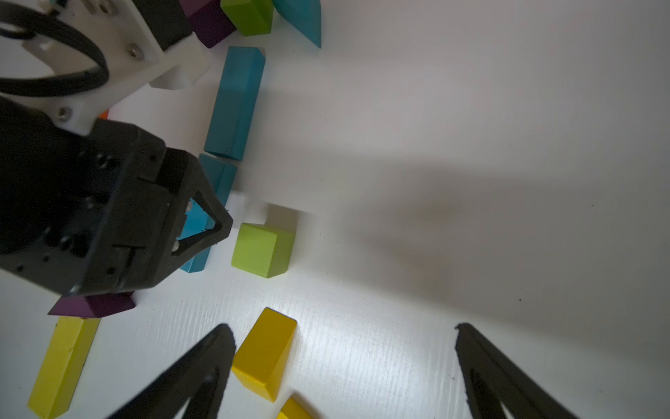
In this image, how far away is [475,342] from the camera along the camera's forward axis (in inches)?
3.33

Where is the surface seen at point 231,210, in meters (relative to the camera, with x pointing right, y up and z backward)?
(-0.091, -0.003, -0.203)

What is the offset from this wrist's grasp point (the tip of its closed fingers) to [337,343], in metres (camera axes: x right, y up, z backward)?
(0.000, -0.043, -0.077)

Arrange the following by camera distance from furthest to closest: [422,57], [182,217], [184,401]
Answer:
[422,57] → [182,217] → [184,401]

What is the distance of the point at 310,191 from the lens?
190mm

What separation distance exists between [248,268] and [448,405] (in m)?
0.158

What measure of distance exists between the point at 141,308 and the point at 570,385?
0.325 metres

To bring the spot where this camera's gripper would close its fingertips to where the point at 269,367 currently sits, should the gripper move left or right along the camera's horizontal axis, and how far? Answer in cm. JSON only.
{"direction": "left", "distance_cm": 4.6}

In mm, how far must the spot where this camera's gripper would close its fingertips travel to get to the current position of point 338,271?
83

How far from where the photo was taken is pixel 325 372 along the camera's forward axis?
6.76 inches

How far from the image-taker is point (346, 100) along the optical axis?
0.193 metres

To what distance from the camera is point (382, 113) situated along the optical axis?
185 mm

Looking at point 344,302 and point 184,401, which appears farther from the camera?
point 344,302

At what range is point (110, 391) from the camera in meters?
0.206

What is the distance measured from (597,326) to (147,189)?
0.264 m

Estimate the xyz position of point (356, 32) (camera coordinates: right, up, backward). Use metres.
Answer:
(0.016, 0.137, -0.199)

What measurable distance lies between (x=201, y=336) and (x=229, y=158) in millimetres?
141

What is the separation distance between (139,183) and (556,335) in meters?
0.248

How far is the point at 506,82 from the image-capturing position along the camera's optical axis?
16.9cm

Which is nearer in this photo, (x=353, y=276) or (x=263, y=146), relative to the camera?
(x=353, y=276)

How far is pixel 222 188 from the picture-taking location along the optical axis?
0.199 meters

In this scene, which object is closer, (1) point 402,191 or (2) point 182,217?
(2) point 182,217

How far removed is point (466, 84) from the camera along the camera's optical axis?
0.574 feet

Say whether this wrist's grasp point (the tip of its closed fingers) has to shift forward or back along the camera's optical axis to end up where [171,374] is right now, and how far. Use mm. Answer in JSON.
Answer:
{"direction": "back", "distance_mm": 26}

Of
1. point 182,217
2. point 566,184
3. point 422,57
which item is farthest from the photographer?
point 422,57

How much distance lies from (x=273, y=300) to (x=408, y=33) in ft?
0.742

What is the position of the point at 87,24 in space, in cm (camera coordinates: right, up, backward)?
(-10.4, 7.0, -9.7)
